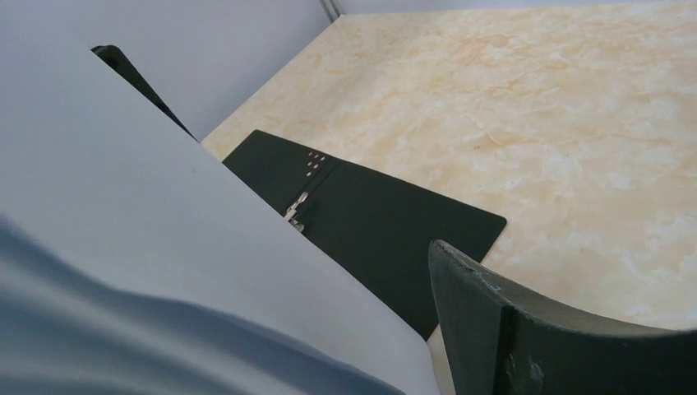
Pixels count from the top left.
the black folder seen at column 369, row 217 separation from fingertips (centimetres) ... 24.3
